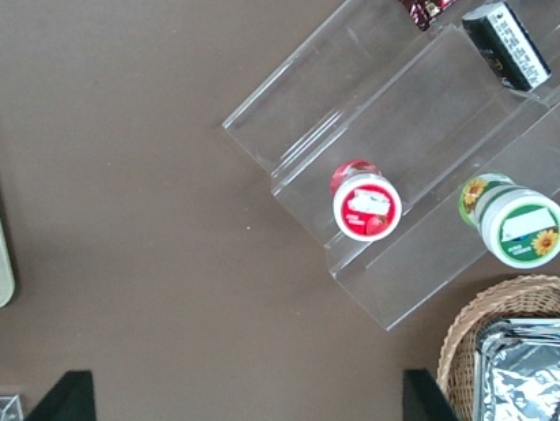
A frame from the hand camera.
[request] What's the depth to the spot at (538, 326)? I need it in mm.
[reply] about 597 mm
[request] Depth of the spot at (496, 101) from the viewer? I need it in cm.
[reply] about 55.8 cm
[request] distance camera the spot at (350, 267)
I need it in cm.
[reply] about 58.0 cm
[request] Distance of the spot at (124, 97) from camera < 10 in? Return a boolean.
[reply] false
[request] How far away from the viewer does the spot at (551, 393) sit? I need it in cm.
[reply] about 60.0 cm
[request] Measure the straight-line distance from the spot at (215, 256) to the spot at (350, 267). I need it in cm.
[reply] about 15.6 cm
